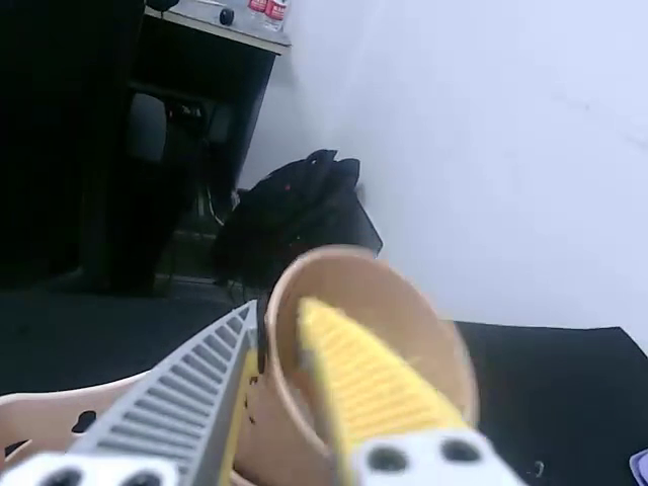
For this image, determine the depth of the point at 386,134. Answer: 1.383 metres from the camera.
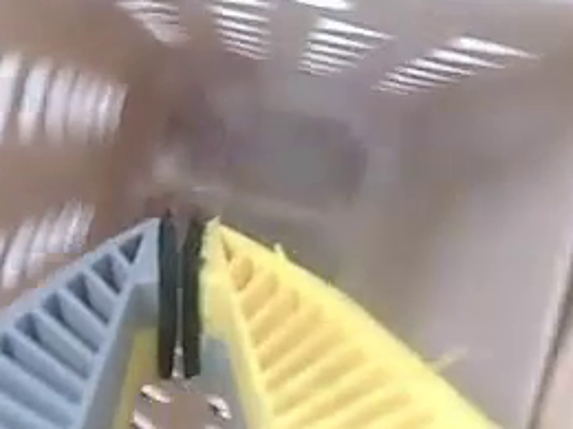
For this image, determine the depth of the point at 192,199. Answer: 0.253 metres from the camera.
